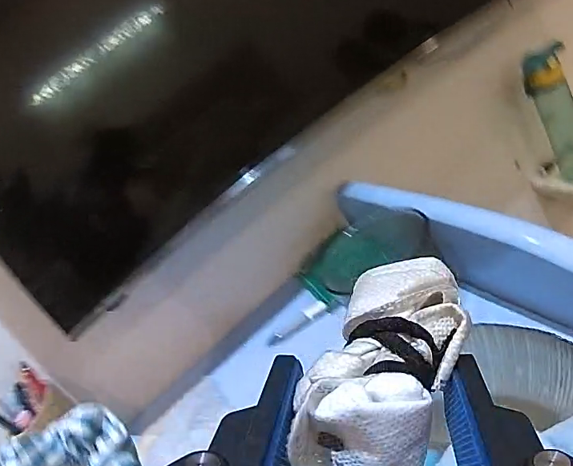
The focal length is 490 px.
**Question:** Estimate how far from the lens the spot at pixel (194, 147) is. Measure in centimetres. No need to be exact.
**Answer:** About 47 cm.

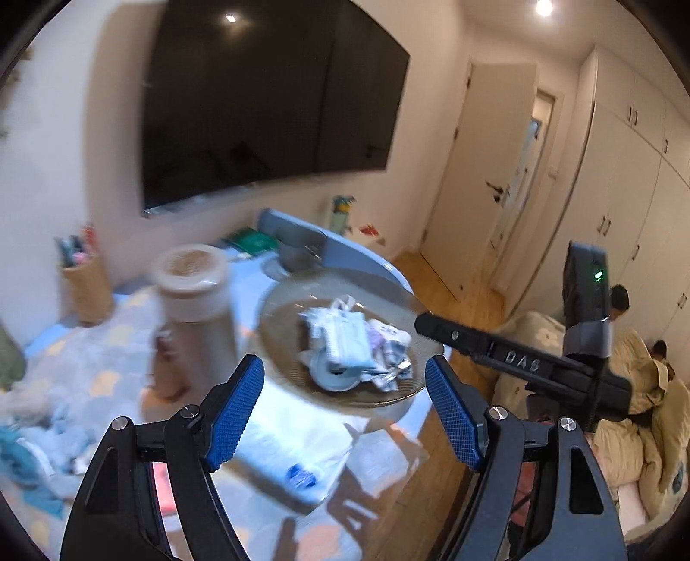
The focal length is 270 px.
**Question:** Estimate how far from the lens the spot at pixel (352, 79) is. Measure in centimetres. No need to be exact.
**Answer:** About 57 cm.

